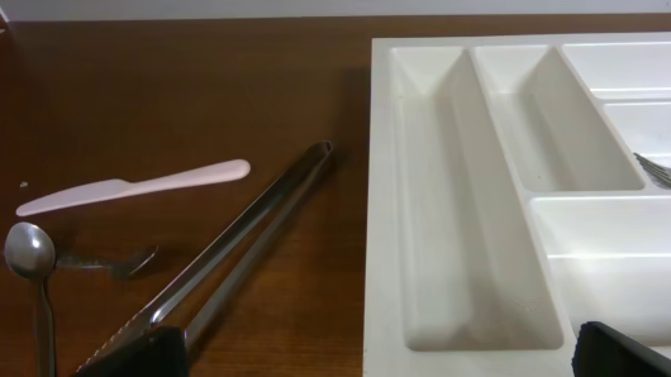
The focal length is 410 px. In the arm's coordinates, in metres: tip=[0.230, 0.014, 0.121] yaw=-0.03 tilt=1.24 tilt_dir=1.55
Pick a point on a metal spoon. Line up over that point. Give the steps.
Metal spoon: at (29, 252)
Going straight down, the gripper lands: below the picture
Offset right in the picture ≈ -0.235 m
Offset up in the picture ≈ 0.119 m
Picture right, in the arm's axes = (cos(yaw), sin(yaw)) = (cos(-0.03), sin(-0.03)) = (1.000, -0.030)
Picture up, in the arm's axes = (-sin(yaw), cos(yaw)) = (0.030, 1.000)
Move = offset right × picture right + offset up × picture up = -0.235 × (1.000, -0.030) + 0.119 × (0.030, 1.000) = (-0.231, 0.126) m
New position = tip + move = (0.230, 0.014) + (-0.231, 0.126) = (-0.001, 0.140) m
Length of the move = √((-0.231)² + 0.126²) = 0.263 m
Already lined up (within 0.02 m)? 0.263 ≥ 0.02, so no
